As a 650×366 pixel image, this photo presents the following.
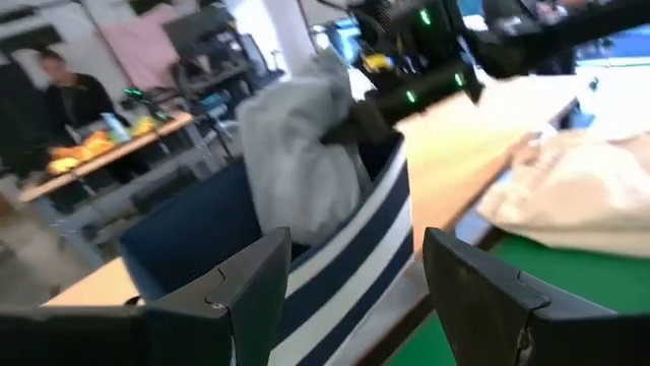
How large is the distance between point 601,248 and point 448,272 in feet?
1.960

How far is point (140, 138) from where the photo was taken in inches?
97.29

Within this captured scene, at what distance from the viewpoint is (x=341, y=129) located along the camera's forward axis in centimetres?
43.7

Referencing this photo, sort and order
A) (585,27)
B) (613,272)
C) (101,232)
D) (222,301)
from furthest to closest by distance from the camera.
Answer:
(101,232) → (613,272) → (585,27) → (222,301)

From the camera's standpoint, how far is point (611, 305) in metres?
0.456

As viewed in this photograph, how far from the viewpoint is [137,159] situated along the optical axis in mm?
2593

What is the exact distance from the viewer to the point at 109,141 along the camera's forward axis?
97.35 inches

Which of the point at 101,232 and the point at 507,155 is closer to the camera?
the point at 507,155

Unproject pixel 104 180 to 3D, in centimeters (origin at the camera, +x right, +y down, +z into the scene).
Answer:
(-171.8, -4.8, 250.3)

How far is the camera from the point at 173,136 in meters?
2.703

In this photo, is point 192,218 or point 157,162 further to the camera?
point 157,162

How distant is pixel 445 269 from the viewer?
0.286 ft

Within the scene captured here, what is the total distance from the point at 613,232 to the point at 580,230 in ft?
0.137

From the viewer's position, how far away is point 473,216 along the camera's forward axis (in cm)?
67.1

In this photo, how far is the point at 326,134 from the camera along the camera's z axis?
436 mm

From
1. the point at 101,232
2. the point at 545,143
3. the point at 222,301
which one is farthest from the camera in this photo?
the point at 101,232

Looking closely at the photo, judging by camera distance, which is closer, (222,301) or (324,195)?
(222,301)

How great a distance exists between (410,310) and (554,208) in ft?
0.986

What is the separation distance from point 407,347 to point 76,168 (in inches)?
104.86

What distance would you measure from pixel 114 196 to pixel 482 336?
9.690 feet

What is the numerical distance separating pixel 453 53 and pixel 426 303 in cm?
38.8

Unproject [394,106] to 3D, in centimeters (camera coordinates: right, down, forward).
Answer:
(8.2, -9.8, 40.2)

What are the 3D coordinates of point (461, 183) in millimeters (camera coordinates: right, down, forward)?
(303, -7, 744)
